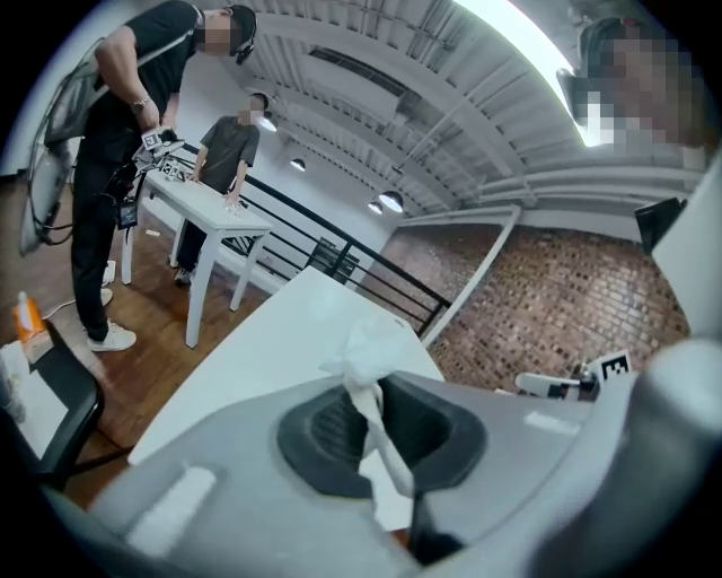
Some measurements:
<question>From where this photo was taken, how far away is the spot at pixel 428,371?</question>
<answer>Approximately 50 cm</answer>
<question>Say which is nearer to the lens: the spot at pixel 485,296 or the spot at pixel 253,196.</question>
<answer>The spot at pixel 485,296</answer>
<question>Who's closer to the camera, the spot at pixel 315,230 or the spot at pixel 429,177?</question>
<answer>The spot at pixel 429,177</answer>
